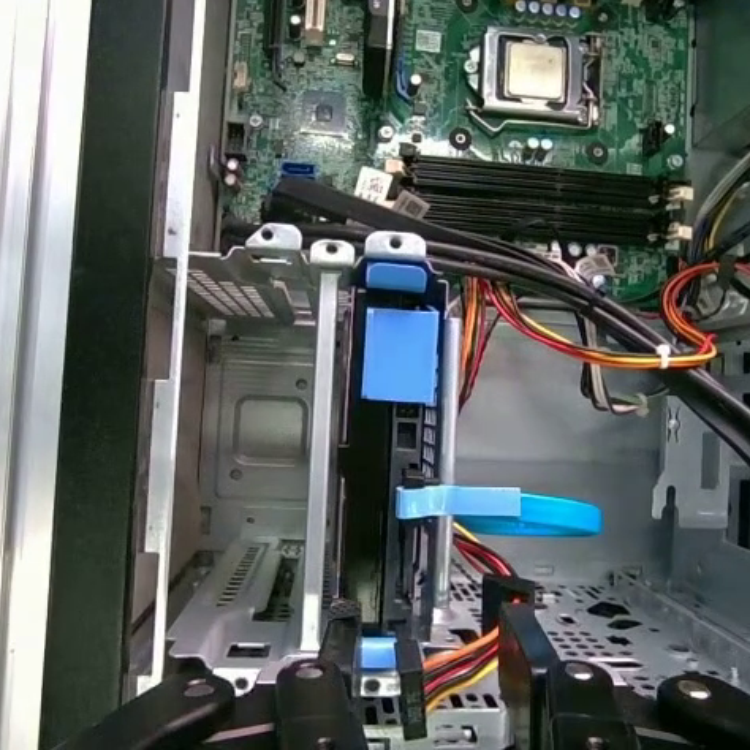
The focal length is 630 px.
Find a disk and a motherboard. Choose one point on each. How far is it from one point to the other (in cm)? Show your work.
Disk: pixel (391, 467), depth ~ 18.0 cm
Motherboard: pixel (522, 86), depth ~ 32.5 cm
Difference in the image plane ~ 19.0 cm
Depth difference = 32.5 - 18.0 = 14.5 cm
Total distance = sqrt(difference in the image plane**2 + depth difference**2) = sqrt(19.0**2 + 14.5**2) = 23.9 cm
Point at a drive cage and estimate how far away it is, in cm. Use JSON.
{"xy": [261, 450], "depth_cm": 32.3}
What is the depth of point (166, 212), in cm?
16.2
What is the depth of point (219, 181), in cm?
30.9
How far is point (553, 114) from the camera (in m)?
0.328
